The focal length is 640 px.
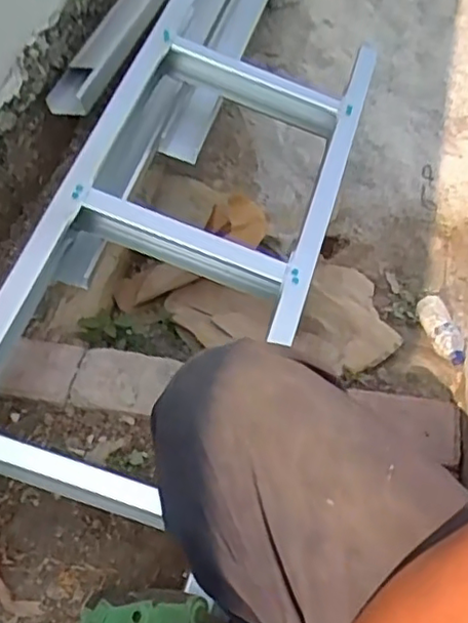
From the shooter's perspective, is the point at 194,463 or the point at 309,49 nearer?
the point at 194,463

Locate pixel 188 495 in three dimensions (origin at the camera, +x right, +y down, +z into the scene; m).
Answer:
(-0.031, 0.125, 0.429)

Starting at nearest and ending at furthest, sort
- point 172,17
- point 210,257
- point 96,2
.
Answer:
point 210,257 < point 172,17 < point 96,2

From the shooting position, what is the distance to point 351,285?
1408 millimetres

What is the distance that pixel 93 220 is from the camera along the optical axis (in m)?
1.030

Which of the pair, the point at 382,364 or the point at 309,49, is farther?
the point at 309,49

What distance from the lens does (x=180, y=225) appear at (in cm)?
99.2

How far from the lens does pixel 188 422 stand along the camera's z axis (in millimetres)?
425

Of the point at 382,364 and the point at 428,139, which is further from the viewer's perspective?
the point at 428,139

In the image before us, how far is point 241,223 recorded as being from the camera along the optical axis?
1.361 m

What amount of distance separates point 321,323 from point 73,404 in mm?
485

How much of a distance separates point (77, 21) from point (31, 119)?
26.6 centimetres

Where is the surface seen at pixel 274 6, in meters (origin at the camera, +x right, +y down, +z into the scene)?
(0.101, -0.755, 1.624)

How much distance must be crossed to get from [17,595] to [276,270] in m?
0.584

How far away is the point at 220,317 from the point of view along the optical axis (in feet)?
4.229

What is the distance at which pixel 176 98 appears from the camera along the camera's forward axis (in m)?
1.260

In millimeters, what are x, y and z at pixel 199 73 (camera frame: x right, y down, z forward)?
(-65, -450, 1235)

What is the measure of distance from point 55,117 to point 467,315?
91.5cm

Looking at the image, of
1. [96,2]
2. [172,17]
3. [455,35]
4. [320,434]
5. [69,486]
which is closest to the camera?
[320,434]

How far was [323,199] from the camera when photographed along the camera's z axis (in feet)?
4.071

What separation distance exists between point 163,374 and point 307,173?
0.794m

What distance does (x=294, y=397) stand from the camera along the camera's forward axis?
42.0 cm

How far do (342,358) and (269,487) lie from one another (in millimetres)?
785
